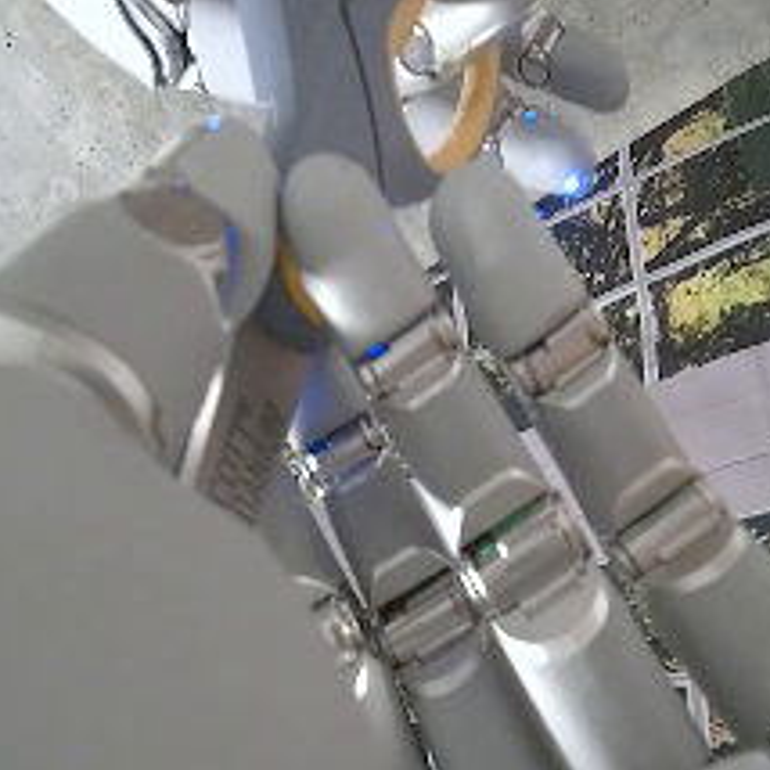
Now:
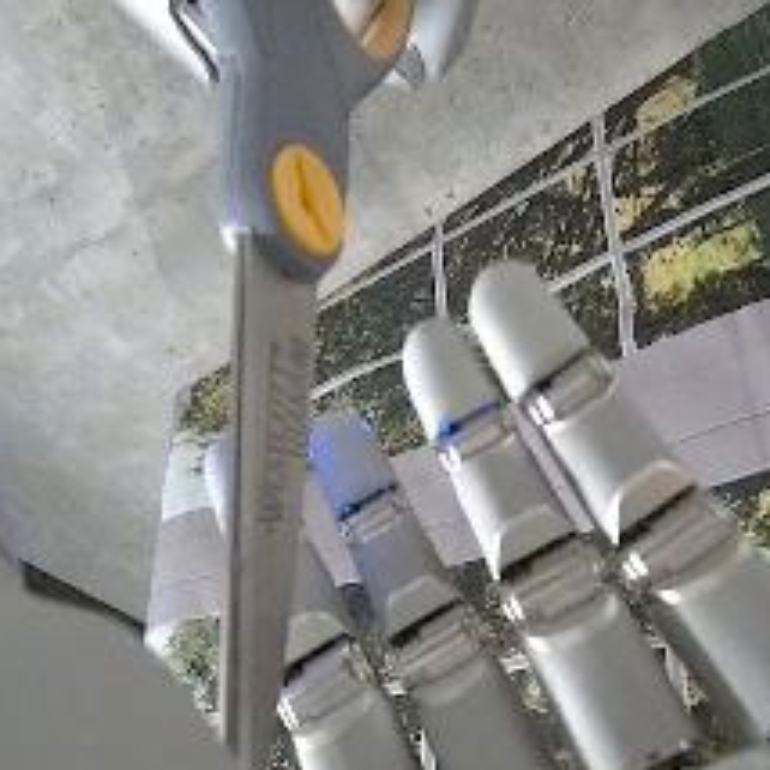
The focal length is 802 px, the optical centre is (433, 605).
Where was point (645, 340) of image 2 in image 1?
[669, 369]
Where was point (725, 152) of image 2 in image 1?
[754, 185]
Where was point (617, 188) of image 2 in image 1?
[642, 219]
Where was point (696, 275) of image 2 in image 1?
[722, 307]
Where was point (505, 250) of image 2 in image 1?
hidden
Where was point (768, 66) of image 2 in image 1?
out of view
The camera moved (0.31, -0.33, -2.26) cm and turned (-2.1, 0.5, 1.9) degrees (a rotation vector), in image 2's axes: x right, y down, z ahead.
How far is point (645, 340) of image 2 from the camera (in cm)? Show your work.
Match in image 1: (669, 369)
Lens distortion: small, but non-square pixels can throw off triangulation
Depth ≈ 72.9 cm
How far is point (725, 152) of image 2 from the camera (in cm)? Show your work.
Match in image 1: (754, 185)
Lens distortion: small, but non-square pixels can throw off triangulation
Depth ≈ 76.5 cm
